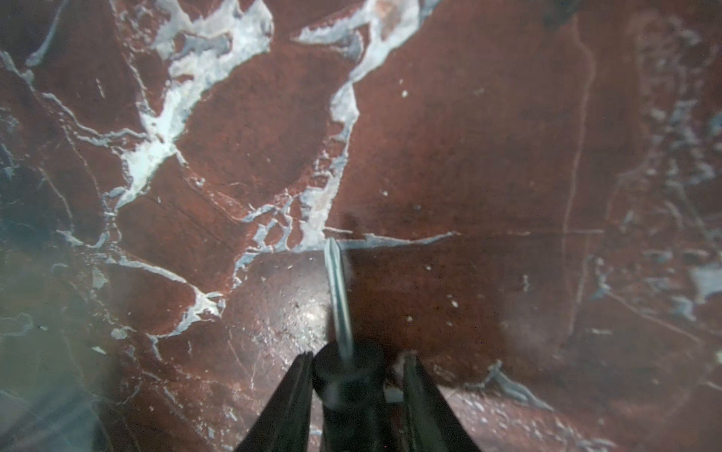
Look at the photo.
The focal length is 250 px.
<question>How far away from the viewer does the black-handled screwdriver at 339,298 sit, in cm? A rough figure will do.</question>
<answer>It's roughly 9 cm from the lens.</answer>
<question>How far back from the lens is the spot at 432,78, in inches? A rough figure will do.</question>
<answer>3 in from the camera.</answer>
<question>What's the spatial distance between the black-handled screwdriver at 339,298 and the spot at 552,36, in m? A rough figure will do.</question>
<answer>The distance is about 0.09 m.</answer>
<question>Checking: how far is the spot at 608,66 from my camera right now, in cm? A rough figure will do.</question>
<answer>That's 6 cm.</answer>
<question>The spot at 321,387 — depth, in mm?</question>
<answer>Approximately 83 mm.</answer>
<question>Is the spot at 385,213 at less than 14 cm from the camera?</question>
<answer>Yes</answer>
